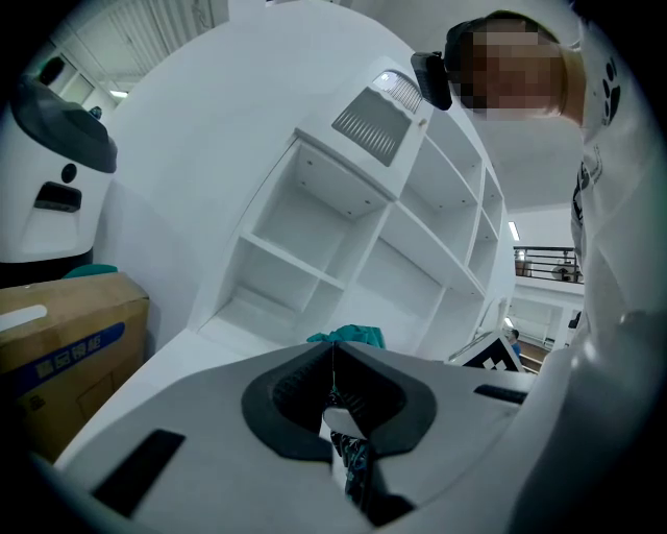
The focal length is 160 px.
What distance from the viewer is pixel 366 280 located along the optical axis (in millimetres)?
686

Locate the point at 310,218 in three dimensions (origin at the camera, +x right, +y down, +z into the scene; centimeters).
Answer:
(-9.5, -17.6, 56.9)

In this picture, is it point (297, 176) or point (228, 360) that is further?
point (297, 176)

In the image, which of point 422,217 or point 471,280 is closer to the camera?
point 471,280

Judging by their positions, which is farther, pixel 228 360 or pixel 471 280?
pixel 471 280

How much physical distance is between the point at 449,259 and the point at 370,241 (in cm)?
36.6

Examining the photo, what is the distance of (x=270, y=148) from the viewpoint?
0.511 m

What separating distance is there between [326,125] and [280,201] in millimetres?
294

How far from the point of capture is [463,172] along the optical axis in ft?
2.285

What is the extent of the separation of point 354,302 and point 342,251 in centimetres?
26.2

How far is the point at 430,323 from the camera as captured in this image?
0.848 meters

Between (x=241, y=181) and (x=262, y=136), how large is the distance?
220mm

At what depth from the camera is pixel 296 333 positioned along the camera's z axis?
0.521 metres

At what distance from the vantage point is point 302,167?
40.3 cm

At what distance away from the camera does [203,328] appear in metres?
0.299

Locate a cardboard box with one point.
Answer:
(63, 343)

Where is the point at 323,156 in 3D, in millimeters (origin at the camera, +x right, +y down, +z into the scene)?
(-28, -261, 333)

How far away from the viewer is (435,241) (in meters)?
0.468
